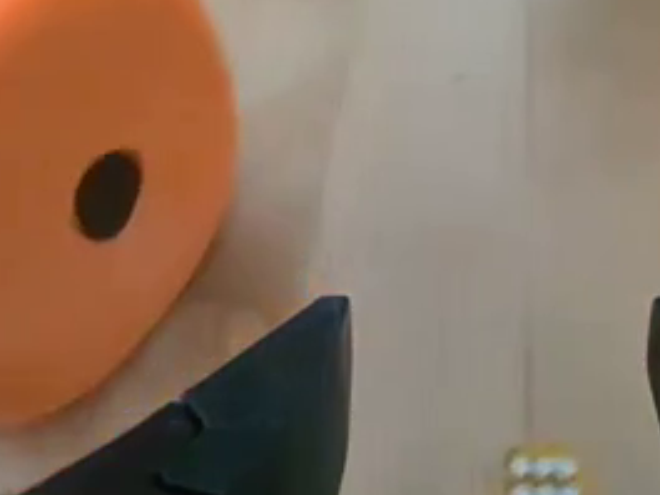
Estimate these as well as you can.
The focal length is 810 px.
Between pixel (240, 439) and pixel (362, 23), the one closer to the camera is pixel (240, 439).
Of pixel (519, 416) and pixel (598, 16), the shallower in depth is pixel (519, 416).
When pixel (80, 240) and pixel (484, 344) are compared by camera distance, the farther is pixel (484, 344).
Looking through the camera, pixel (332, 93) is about 21.2 centimetres away.
